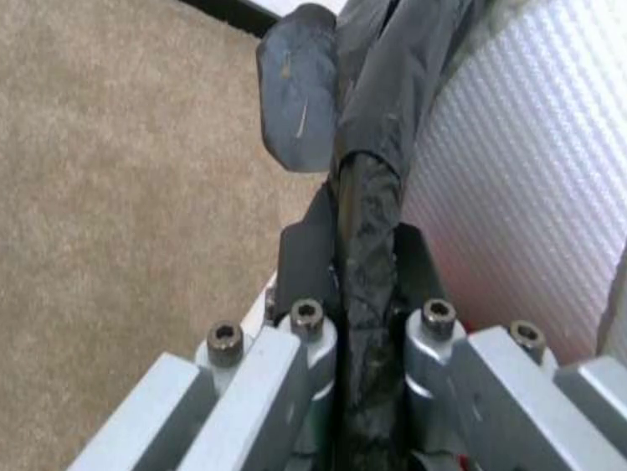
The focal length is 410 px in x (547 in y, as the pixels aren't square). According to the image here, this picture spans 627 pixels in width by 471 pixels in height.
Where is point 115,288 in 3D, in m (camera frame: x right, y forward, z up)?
(-0.251, 0.513, -0.051)

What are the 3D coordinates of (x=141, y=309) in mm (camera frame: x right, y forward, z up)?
(-220, 518, -71)

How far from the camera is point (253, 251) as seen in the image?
2.058 ft

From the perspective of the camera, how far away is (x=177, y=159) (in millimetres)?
626

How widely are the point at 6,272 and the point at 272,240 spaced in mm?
348

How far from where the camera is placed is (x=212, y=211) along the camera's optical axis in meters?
0.619

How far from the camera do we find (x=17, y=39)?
1.895ft

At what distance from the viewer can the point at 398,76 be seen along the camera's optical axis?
0.116m

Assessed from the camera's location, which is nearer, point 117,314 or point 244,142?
point 117,314

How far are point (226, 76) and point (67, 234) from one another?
13.92 inches

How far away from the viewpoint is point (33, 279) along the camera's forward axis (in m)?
0.474

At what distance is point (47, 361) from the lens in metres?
0.450

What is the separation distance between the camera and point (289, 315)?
0.097 meters

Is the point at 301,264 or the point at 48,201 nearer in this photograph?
the point at 301,264

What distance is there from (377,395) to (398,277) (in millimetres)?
24

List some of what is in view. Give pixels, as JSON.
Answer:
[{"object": "slipper", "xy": [544, 168]}]

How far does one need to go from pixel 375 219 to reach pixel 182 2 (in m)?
0.782

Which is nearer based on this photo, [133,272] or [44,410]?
[44,410]
